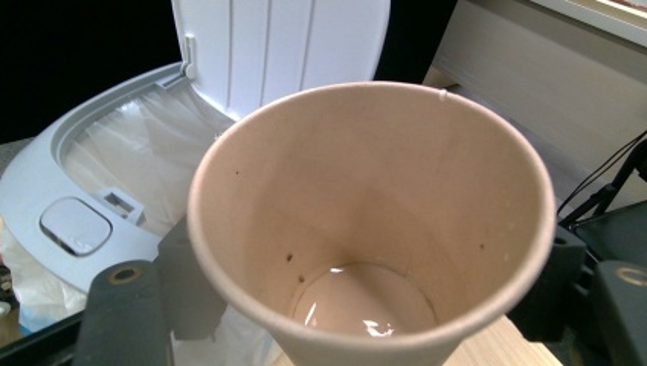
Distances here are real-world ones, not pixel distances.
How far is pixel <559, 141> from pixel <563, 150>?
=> 4 centimetres
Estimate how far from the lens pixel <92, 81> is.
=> 122 centimetres
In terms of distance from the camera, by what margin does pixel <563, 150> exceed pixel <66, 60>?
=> 21 centimetres
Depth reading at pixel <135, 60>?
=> 126 centimetres
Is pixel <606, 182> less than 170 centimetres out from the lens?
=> Yes
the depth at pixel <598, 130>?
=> 122 centimetres
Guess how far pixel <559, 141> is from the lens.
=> 135 centimetres
